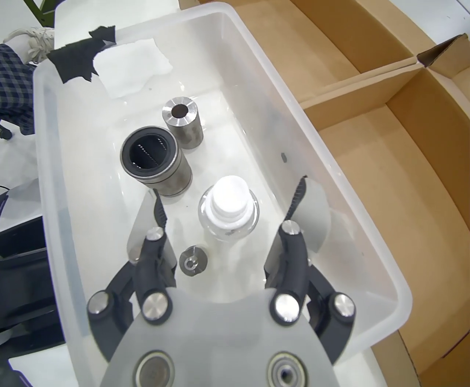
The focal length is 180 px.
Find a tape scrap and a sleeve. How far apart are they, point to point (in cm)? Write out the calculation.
Tape scrap: pixel (79, 58), depth ≈ 15.4 cm
Sleeve: pixel (183, 123), depth ≈ 18.1 cm
Gap in the image plane ≈ 10.9 cm
Depth gap = 18.1 - 15.4 = 2.7 cm
Total distance = sqrt(gap in the image plane^2 + depth gap^2) = sqrt(10.9^2 + 2.7^2) = 11.2 cm
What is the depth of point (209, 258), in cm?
19.5
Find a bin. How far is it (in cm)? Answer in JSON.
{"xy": [256, 44], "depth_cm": 14.6}
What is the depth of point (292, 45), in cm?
27.3
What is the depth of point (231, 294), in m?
0.186
